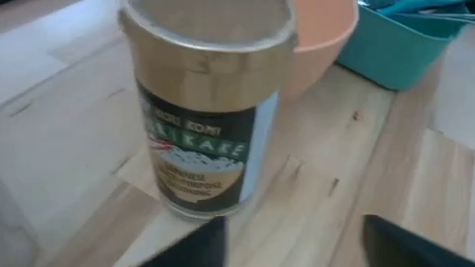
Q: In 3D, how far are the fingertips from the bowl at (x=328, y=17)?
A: Approx. 18.1 cm.
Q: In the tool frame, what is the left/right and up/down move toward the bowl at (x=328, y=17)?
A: Right 3.1 cm / up 8.7 cm.
